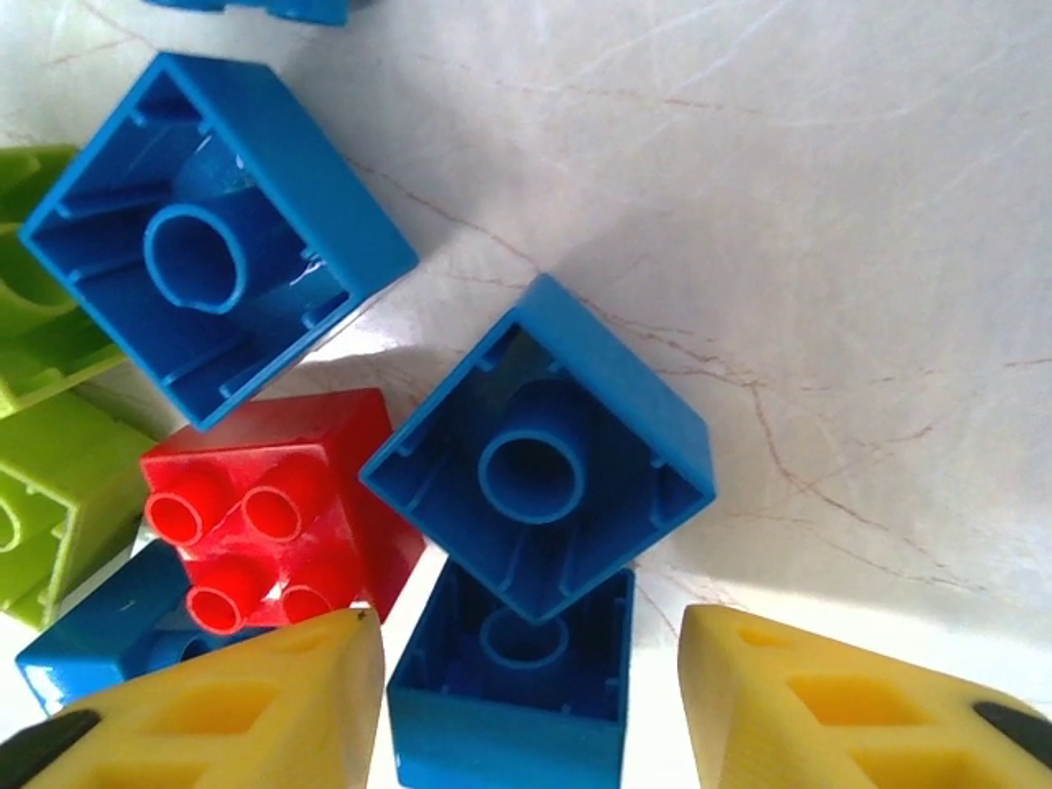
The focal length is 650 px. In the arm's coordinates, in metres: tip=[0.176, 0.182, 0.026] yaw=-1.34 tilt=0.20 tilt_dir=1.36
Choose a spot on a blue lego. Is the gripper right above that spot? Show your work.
Blue lego: at (503, 724)
Going straight down, the gripper lands at: (528, 640)
Offset right in the image ≈ -0.001 m
Offset up in the image ≈ -0.005 m
Image right, in the arm's axes = (cos(yaw), sin(yaw)) = (cos(-1.34), sin(-1.34)) = (0.229, -0.973)
Image up, in the arm's axes = (-sin(yaw), cos(yaw)) = (0.973, 0.229)
Move = offset right * image right + offset up * image up = -0.001 * (0.229, -0.973) + (-0.005) * (0.973, 0.229) = (-0.005, 0.000) m
Target = tip + move = (0.176, 0.182) + (-0.005, 0.000) = (0.171, 0.182) m
Distance to move = sqrt((-0.005)^2 + 0.000^2) = 0.005 m
Lined up (within 0.02 m)? 0.005 < 0.02, so yes
